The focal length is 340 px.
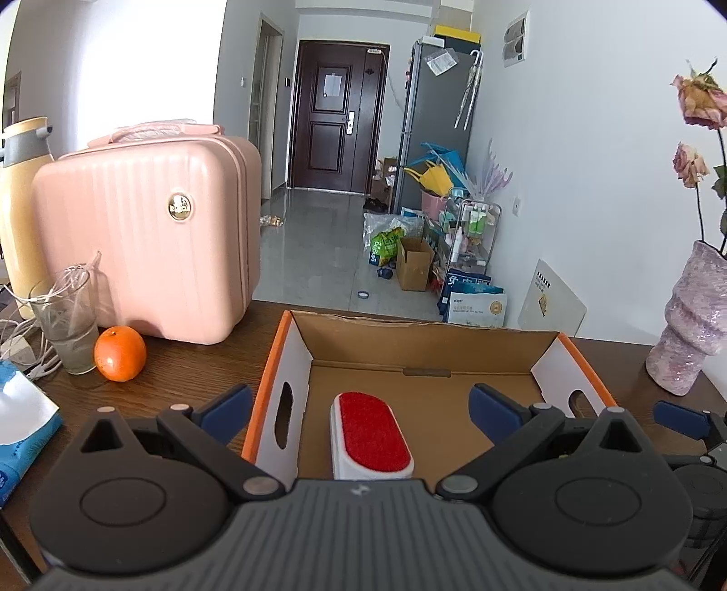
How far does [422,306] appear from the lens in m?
2.095

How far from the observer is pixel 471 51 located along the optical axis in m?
2.143

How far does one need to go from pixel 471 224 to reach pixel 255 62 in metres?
2.602

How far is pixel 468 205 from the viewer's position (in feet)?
5.766

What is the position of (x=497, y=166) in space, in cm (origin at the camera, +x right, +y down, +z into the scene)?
(84.8, -85.6, 188.8)

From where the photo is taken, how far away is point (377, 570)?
38 mm

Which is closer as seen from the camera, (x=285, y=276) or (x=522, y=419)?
(x=522, y=419)

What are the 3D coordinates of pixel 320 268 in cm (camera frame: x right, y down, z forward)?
(-29.8, -24.8, 242.6)

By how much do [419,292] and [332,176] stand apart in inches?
111.07

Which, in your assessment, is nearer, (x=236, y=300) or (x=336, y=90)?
(x=236, y=300)

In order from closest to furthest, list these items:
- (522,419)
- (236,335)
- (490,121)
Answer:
(522,419), (236,335), (490,121)

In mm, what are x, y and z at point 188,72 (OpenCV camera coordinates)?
(-1297, -1727, 1861)

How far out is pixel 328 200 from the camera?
403.9 cm

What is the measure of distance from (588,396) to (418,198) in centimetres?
262.4

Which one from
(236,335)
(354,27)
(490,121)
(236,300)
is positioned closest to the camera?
(236,300)

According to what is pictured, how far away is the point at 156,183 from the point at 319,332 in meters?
0.228

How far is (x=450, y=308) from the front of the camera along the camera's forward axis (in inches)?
63.56

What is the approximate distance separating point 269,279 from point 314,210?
66.05 inches

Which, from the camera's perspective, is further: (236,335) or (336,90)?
(336,90)

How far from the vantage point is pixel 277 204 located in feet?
12.043

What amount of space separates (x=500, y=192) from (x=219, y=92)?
2131 millimetres

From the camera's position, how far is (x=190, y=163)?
10.27 inches

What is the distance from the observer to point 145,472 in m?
0.054
